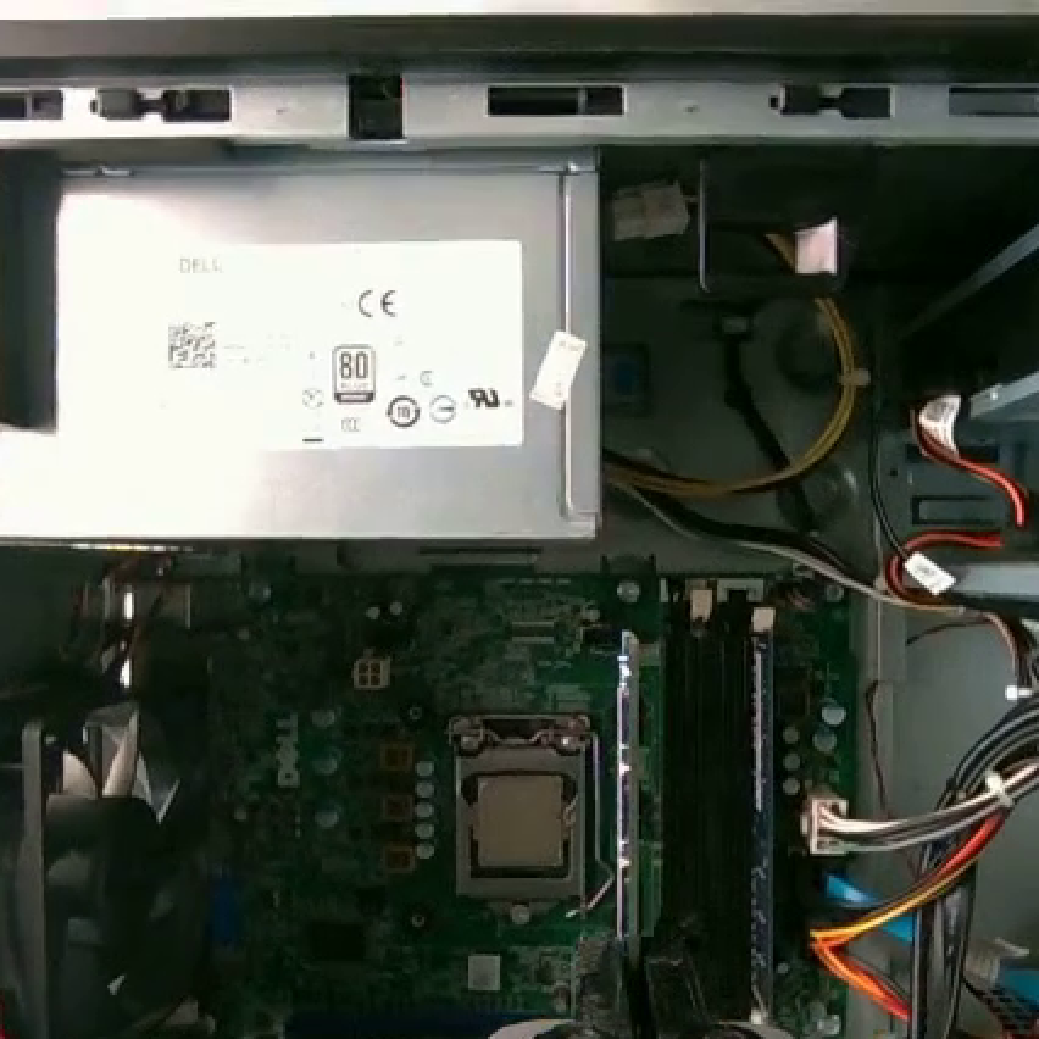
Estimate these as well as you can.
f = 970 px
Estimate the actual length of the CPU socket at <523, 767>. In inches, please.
About 2.6 inches

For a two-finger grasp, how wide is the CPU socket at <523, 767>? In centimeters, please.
About 4.6 centimeters

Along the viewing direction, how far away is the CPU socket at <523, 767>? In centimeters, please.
About 34.3 centimeters

